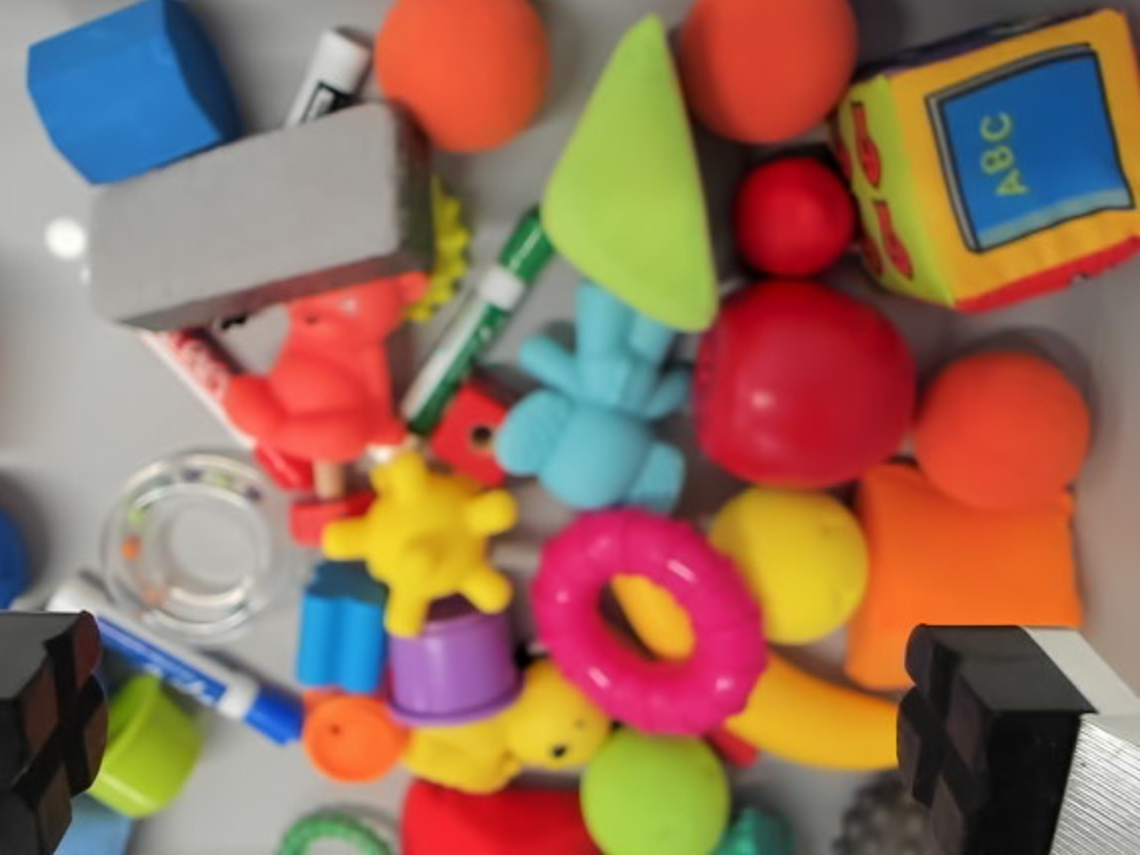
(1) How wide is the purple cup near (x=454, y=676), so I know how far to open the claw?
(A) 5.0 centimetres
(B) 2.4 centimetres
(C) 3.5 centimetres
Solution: (A)
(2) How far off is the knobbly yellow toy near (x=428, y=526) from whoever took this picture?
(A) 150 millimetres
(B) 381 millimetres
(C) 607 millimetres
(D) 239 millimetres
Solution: (B)
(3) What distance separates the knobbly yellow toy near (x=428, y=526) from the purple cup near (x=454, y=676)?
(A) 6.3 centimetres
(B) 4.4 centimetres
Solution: (A)
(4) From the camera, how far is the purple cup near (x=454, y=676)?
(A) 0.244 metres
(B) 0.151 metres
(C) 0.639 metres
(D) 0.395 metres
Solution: (D)
